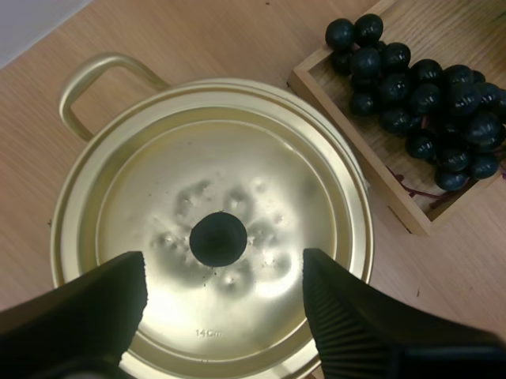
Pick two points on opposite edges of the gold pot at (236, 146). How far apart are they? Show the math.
Real size ~ 17.2 cm
Edge pixels: (55, 211), (372, 231)
Size in the image = sqrt((372 - 55)**2 + (231 - 211)**2) = 318 px
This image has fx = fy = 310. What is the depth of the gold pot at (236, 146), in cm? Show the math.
Distance from the camera = focal length * real size / size in the image = 310 * 17.2 / 318 = 16.8 cm
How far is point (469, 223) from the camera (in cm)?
25.5
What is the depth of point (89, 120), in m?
0.238
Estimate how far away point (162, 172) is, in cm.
17.1
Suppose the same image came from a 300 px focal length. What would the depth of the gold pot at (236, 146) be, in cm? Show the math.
Distance from the camera = focal length * real size / size in the image = 300 * 17.2 / 318 = 16.2 cm
